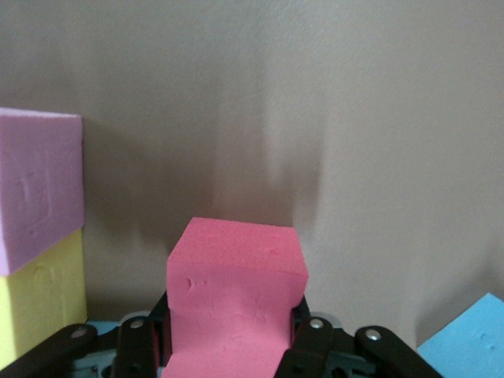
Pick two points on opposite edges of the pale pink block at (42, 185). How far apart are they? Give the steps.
True span ≈ 6.2 cm
Endpoints: (42, 113), (42, 252)
Apparent span = 252 - 113 = 139 px
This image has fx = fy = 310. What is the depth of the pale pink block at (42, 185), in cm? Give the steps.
Distance from the camera = focal length · true span / apparent span = 310 · 6.2 / 139 = 13.8 cm
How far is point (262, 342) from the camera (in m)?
0.131
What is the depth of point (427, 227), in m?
0.184
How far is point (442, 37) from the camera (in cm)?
16.0
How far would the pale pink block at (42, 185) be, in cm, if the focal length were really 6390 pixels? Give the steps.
Distance from the camera = focal length · true span / apparent span = 6390 · 6.2 / 139 = 285.0 cm
